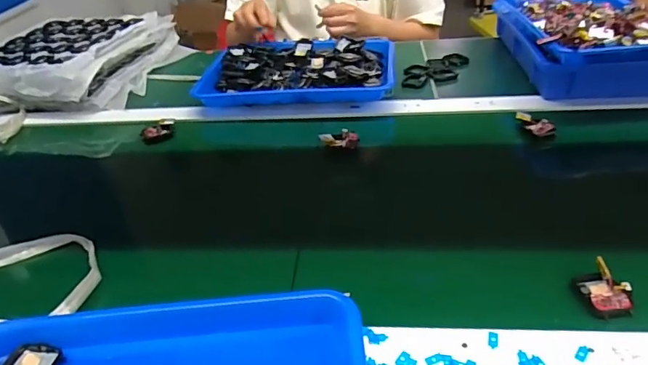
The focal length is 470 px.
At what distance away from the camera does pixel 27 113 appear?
2.595 feet

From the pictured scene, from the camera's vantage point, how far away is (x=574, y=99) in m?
0.700

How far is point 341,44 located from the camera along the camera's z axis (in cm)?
86.1

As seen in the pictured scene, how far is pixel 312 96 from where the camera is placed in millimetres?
724

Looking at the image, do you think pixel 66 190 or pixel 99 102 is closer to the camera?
pixel 99 102

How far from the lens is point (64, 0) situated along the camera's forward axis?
193.6 cm

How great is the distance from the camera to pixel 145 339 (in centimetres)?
40.2

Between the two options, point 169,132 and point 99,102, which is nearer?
point 169,132

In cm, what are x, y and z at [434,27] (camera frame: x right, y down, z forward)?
(26.0, -36.2, 109.4)

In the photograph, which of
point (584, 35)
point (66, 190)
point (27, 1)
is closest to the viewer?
point (584, 35)

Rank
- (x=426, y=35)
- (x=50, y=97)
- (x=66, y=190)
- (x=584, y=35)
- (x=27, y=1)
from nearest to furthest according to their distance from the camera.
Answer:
(x=584, y=35), (x=50, y=97), (x=426, y=35), (x=66, y=190), (x=27, y=1)

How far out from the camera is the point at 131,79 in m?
0.853

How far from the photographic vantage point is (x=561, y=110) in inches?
28.24

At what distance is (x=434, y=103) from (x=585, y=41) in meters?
0.217

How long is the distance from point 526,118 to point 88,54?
698 mm

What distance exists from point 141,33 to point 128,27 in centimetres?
2.7

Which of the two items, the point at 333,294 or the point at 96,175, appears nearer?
the point at 333,294

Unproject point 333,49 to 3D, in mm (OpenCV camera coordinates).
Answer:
(18, -244, 856)

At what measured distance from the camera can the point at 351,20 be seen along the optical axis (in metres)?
0.943

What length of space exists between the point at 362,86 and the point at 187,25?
188.7cm

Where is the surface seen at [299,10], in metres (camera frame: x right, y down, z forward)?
(-0.055, -0.390, 1.059)

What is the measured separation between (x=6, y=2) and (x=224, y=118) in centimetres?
146.8

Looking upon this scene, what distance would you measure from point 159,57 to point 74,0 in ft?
4.585
